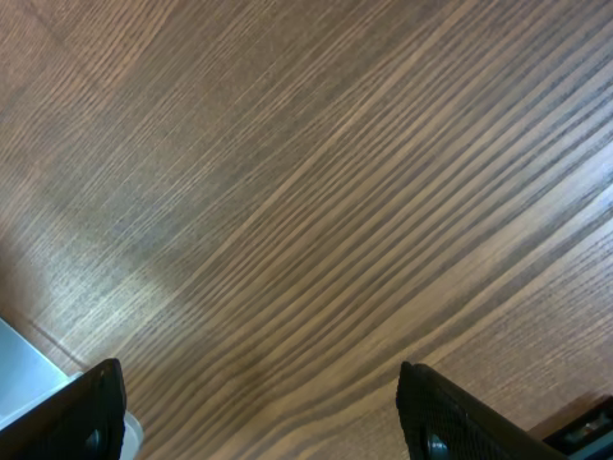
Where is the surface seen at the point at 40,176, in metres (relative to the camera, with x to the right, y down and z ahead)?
(-0.184, -0.037, 0.271)

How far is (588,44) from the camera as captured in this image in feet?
0.734

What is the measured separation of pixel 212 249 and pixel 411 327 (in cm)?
13.6

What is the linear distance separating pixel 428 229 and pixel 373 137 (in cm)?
6.3

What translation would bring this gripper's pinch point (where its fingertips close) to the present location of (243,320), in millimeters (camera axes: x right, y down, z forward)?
(-35, 26, 181)

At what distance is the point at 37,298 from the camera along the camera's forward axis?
0.290 meters

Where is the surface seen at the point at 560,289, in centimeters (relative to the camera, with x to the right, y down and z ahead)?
(14.6, 3.4, 25.1)

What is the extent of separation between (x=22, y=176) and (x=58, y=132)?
44mm

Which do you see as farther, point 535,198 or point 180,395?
point 180,395

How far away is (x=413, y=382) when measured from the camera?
3.58 inches

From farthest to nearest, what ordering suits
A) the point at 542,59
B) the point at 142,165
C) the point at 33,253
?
1. the point at 33,253
2. the point at 142,165
3. the point at 542,59

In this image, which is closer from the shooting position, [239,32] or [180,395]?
[239,32]

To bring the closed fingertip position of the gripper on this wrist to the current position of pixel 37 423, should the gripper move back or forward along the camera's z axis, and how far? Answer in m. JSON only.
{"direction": "back", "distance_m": 0.034}

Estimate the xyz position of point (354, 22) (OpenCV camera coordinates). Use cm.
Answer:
(2.6, -11.6, 23.2)

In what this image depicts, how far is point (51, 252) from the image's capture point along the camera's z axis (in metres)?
0.281

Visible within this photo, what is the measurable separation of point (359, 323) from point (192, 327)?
4.46 inches

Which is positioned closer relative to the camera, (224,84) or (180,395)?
(224,84)

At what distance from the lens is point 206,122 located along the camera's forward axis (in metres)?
0.252

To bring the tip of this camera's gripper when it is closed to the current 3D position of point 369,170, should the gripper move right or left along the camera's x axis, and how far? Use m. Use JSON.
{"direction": "right", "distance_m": 0.045}

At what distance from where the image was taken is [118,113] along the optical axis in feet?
0.840

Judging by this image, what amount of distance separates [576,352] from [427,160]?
145mm

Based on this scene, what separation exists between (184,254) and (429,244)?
15.5 cm

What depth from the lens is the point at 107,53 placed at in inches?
9.81

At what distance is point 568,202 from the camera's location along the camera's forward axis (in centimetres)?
24.0

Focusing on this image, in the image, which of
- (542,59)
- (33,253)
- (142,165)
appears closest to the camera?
(542,59)

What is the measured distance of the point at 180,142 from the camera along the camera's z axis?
256mm

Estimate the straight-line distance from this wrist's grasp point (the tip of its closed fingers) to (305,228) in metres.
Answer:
0.168
